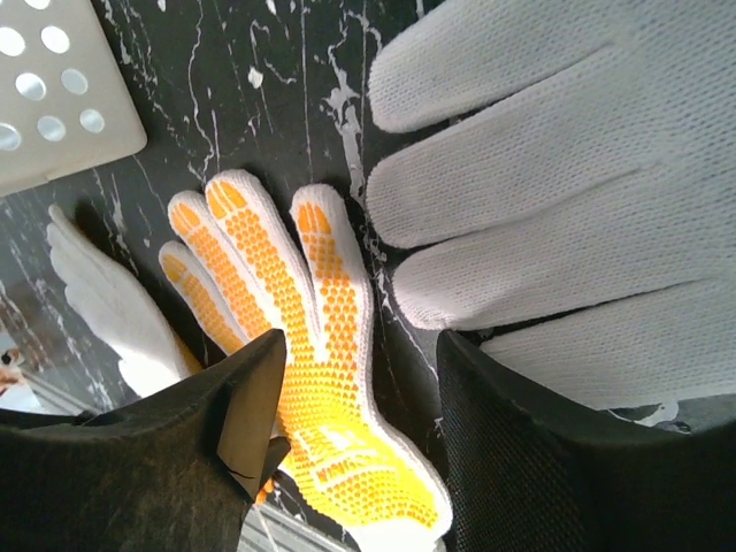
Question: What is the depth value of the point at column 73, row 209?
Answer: 28.6 cm.

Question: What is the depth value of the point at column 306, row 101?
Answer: 14.1 cm.

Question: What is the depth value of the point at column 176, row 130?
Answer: 18.6 cm.

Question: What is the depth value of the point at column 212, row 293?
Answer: 21.6 cm.

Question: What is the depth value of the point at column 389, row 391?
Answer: 18.1 cm.

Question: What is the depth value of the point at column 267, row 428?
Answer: 12.3 cm.

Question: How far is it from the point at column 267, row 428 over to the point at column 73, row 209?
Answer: 24.5 cm.

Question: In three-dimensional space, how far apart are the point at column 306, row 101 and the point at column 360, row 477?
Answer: 15.9 cm.

